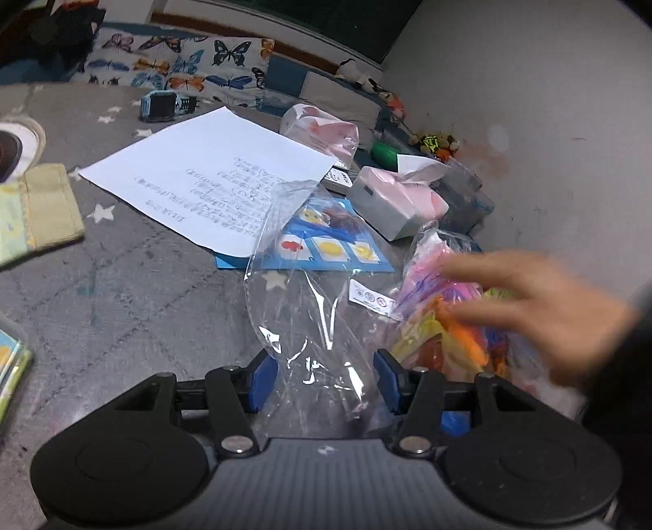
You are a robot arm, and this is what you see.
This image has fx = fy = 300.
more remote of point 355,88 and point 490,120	point 355,88
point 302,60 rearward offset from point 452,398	1.701 m
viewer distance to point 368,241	0.316 m
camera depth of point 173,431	0.055 m
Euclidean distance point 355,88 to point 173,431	2.252 m
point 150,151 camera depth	0.249 m
